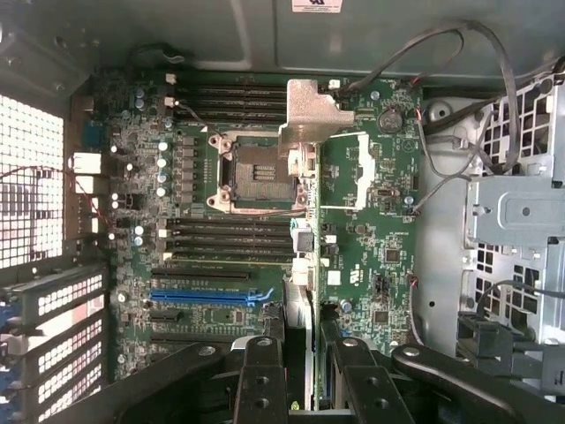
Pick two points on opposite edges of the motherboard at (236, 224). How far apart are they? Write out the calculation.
Physical size ≈ 27.8 cm
Opposite edges: (109, 224), (413, 224)
Apparent size = 413 - 109 = 304 px
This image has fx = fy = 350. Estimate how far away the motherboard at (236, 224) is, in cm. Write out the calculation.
Distance from the camera = focal length × physical size / apparent size = 350 × 27.8 / 304 = 32.0 cm
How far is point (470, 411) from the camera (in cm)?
8.3
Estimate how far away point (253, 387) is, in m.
0.080
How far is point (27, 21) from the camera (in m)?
0.198
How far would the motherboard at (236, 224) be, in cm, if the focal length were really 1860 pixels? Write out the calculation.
Distance from the camera = focal length × physical size / apparent size = 1860 × 27.8 / 304 = 170.1 cm
